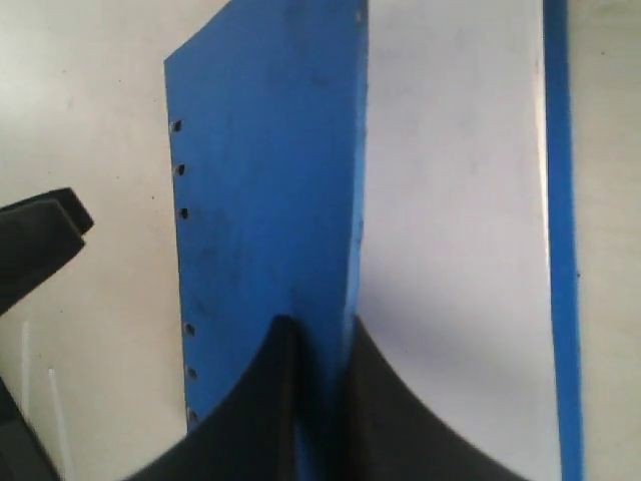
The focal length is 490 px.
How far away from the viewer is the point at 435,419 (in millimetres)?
76

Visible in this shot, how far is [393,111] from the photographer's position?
0.152 metres

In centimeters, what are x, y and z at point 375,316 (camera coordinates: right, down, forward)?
(1.8, 3.1, 16.2)

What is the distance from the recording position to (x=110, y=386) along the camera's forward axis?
0.309 meters

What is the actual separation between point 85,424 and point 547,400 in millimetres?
319

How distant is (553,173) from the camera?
122mm

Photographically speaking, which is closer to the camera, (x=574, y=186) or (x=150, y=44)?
(x=574, y=186)

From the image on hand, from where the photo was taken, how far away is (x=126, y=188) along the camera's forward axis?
0.918 ft

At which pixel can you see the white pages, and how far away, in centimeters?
(452, 252), 14.1 centimeters

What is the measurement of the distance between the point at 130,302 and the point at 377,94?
7.85 inches

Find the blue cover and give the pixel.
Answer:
[269, 180]

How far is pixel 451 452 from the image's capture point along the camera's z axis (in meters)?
0.065

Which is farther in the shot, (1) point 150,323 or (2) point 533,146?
(1) point 150,323

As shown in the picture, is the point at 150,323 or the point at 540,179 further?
the point at 150,323

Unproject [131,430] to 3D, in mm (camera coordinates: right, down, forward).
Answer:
(-110, 123, 292)

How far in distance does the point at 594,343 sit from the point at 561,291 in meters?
0.014

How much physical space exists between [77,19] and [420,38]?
0.258m

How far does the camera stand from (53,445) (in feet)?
1.277

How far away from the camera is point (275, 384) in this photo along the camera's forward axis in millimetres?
85
